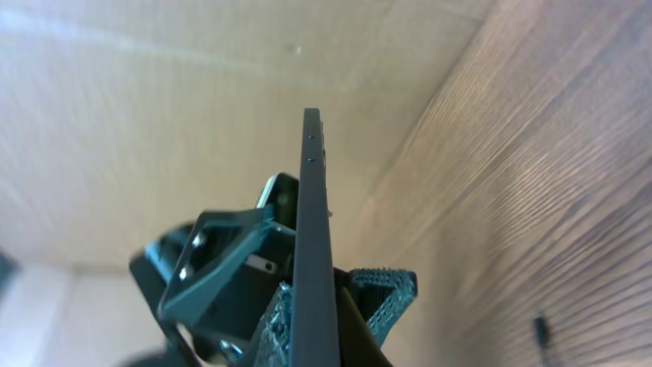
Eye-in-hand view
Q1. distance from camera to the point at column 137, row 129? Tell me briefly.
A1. It's 51 cm away.

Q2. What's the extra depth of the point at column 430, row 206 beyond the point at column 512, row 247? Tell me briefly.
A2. The gap is 15 cm.

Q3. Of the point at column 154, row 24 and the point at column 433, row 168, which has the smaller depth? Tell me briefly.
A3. The point at column 154, row 24, I think.

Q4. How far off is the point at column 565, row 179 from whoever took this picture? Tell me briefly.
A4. The camera is 31 cm from the point at column 565, row 179.

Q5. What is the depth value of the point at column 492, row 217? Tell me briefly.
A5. About 39 cm.

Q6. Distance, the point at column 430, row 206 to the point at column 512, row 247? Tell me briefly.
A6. I get 16 cm.

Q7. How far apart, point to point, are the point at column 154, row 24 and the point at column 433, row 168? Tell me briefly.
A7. It's about 42 cm.

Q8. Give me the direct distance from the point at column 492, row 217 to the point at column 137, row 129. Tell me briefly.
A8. Roughly 52 cm in a straight line.

